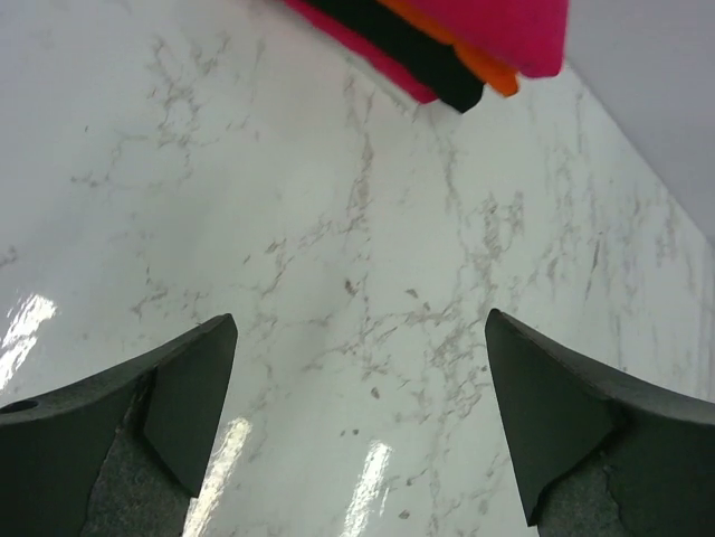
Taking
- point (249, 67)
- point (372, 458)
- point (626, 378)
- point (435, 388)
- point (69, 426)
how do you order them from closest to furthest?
point (69, 426) → point (626, 378) → point (249, 67) → point (372, 458) → point (435, 388)

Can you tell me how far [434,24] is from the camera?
0.304 metres

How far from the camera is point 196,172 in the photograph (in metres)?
0.297

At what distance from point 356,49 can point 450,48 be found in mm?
75

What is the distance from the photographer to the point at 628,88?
56.4cm

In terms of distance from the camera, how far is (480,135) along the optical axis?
17.96 inches

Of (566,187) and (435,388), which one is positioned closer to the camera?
(435,388)

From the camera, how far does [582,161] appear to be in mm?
556

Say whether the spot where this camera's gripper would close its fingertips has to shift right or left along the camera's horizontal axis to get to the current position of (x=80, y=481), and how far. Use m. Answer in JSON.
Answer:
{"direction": "left", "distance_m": 0.043}

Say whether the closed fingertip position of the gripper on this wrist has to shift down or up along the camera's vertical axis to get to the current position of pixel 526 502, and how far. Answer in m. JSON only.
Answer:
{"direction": "down", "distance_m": 0.042}

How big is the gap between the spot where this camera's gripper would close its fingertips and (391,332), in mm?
225

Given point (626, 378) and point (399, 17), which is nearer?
point (626, 378)

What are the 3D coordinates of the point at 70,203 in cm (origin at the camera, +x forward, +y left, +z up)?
(25.6, 17.3, 4.0)

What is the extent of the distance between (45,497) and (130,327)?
226 millimetres

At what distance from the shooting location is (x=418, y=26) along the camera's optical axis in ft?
1.026

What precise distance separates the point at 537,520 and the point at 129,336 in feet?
0.807

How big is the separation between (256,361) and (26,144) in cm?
18.9

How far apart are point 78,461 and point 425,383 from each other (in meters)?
0.337

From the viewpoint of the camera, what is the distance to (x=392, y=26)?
1.040 ft

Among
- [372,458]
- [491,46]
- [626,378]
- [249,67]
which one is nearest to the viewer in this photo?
[626,378]

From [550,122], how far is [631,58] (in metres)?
0.129

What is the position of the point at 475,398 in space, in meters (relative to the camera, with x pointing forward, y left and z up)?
(0.413, -0.106, -0.122)

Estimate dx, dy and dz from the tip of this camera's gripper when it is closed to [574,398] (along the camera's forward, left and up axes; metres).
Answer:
(-0.063, -0.044, -0.007)

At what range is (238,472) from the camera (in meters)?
0.292

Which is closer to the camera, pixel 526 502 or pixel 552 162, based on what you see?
pixel 526 502

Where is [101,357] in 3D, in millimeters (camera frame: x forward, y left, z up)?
(257, 155, -52)

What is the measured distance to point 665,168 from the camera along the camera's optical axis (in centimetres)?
65.1
